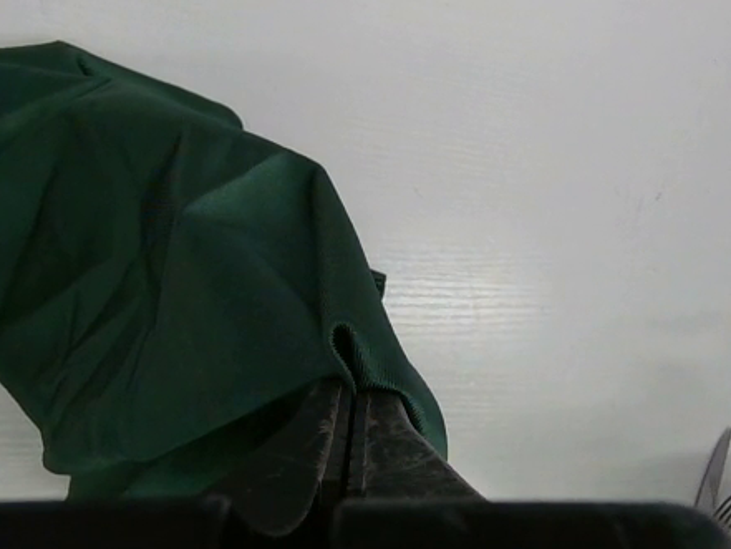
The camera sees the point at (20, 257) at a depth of 12 inches.
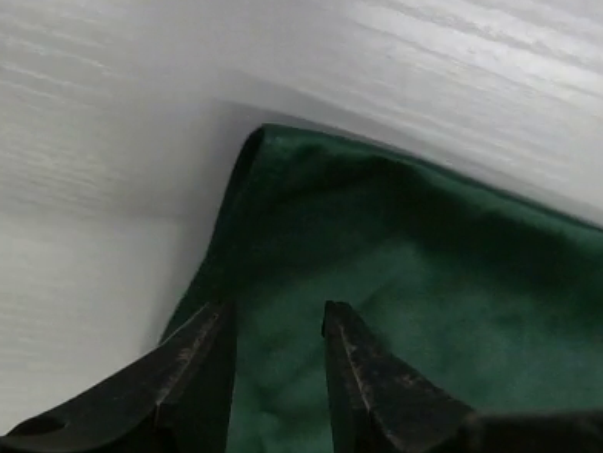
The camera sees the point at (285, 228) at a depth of 7 inches.
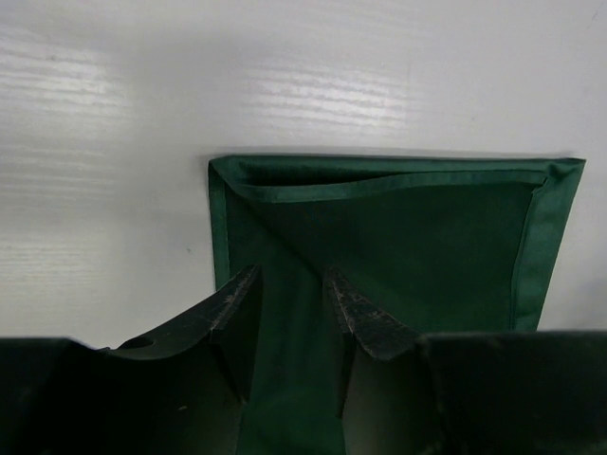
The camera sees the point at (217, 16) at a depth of 6 inches.
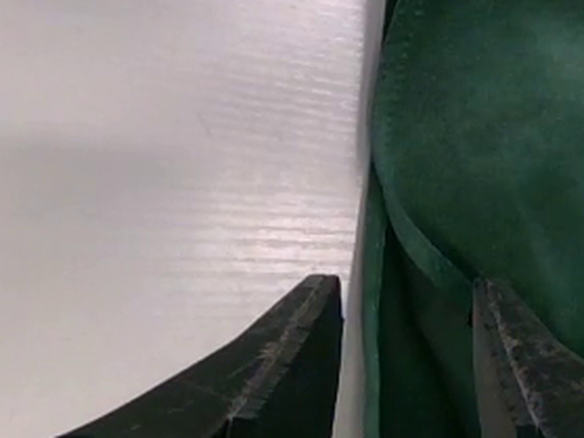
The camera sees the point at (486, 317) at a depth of 5 inches.
